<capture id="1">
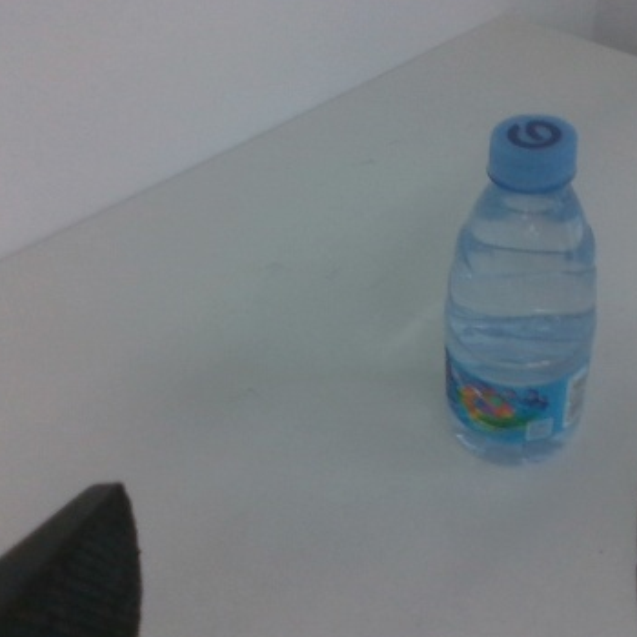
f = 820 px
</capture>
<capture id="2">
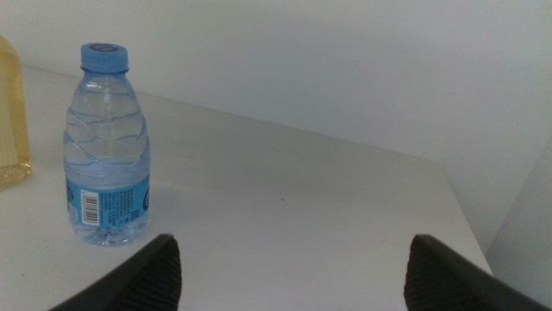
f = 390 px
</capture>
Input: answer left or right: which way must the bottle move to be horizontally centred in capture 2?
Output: right
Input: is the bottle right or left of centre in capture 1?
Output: right
